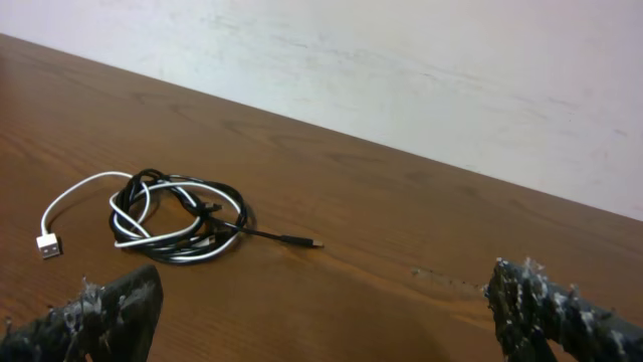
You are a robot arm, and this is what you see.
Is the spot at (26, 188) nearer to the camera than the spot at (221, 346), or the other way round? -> spot at (221, 346)
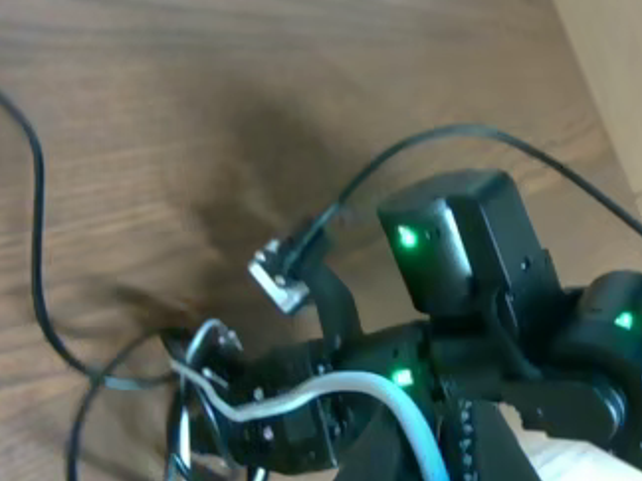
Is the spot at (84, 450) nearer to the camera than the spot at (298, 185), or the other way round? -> spot at (84, 450)
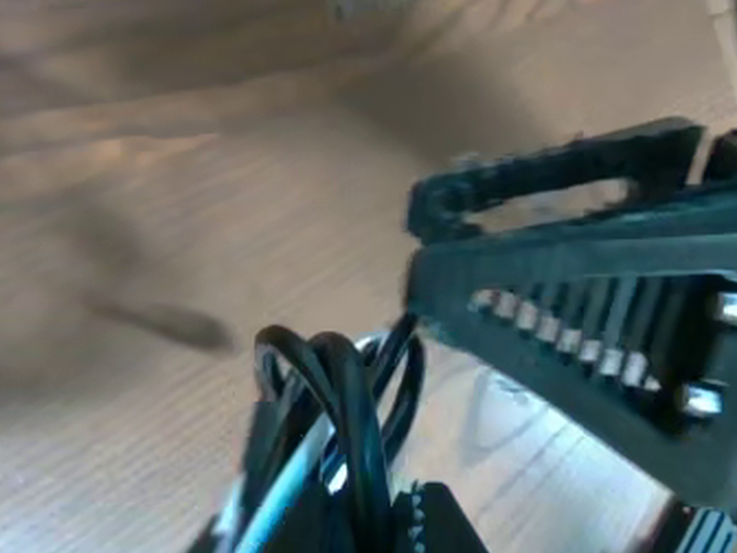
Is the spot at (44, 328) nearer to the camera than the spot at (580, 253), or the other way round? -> spot at (580, 253)
